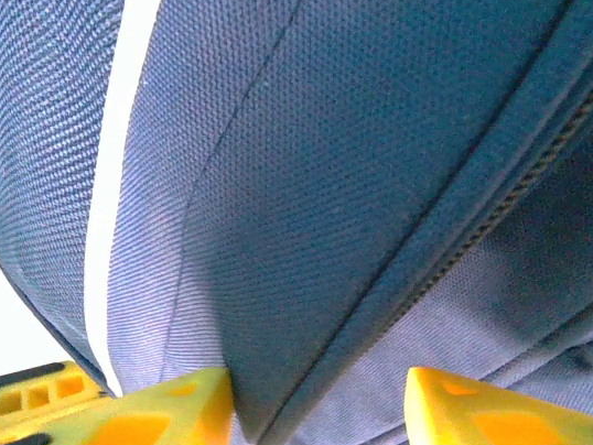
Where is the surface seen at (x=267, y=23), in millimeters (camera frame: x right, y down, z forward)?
(-4, -30, 65)

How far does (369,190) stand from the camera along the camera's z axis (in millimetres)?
68

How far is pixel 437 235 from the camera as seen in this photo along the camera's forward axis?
6.5cm

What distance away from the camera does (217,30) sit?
0.228 ft

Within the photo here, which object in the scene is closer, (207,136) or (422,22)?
(422,22)

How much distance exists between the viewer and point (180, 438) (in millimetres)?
62

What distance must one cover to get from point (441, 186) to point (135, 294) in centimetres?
7.8

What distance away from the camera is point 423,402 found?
0.251 feet

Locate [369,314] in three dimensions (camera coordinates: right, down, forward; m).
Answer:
(0.013, 0.016, 0.074)

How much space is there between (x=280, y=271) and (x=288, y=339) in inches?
0.54

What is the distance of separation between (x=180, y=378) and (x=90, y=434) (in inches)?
0.79

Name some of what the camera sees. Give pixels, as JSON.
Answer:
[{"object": "closed zipper", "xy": [509, 202]}]

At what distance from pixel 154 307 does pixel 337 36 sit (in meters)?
0.074

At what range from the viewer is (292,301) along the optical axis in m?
0.081

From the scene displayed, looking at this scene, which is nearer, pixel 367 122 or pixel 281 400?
pixel 367 122

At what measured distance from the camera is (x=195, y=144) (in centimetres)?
8.1

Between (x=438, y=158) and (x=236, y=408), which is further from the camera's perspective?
(x=236, y=408)

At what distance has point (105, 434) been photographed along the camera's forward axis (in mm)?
68
